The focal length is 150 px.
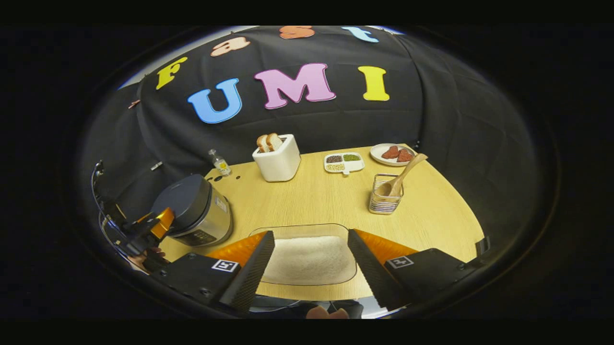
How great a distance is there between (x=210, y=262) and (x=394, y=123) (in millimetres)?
945

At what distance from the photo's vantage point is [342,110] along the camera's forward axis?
0.636 meters

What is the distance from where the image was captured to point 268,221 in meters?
0.429

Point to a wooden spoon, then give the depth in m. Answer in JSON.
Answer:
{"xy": [400, 176], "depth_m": 0.310}

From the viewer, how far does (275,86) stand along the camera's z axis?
1.739 feet

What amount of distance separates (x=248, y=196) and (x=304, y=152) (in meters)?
0.445

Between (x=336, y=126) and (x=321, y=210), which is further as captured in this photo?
(x=336, y=126)

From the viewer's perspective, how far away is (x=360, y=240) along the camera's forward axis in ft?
0.387

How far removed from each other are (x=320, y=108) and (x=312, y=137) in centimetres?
19.4

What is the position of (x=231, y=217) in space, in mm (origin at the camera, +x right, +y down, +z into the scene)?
(-277, 141, 467)

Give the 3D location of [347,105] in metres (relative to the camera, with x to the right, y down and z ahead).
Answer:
(0.201, -0.455, 0.609)

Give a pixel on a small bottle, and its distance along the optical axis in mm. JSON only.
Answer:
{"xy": [219, 163], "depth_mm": 655}

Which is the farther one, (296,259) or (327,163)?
(327,163)

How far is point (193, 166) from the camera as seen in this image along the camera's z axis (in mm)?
753

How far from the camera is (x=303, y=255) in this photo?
0.299 m

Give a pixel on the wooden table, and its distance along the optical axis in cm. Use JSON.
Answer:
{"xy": [312, 201], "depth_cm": 46.8}

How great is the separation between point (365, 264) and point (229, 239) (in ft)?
1.428

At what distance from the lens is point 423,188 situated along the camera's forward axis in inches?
15.55

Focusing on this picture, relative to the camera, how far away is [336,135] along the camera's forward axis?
74.7 centimetres

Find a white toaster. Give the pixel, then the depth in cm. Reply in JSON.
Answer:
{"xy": [277, 157], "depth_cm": 51.0}

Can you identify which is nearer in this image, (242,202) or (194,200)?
(194,200)

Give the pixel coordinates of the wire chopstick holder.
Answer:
[385, 201]

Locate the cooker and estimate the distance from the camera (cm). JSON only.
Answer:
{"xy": [196, 211], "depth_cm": 27.9}
